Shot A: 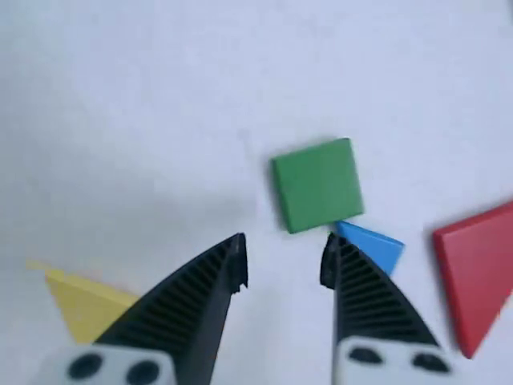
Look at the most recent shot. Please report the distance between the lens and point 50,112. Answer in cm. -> 15.2
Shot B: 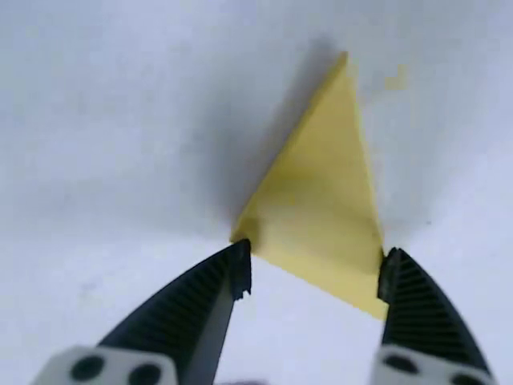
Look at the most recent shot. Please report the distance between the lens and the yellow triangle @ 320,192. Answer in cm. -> 11.9
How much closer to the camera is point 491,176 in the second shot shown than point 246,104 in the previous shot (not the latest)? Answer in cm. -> 4.5
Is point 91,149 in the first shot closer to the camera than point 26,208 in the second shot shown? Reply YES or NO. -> NO.
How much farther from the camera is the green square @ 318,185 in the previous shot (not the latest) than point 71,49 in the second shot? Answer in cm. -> 5.7
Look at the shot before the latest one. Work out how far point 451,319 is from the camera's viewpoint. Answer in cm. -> 18.4
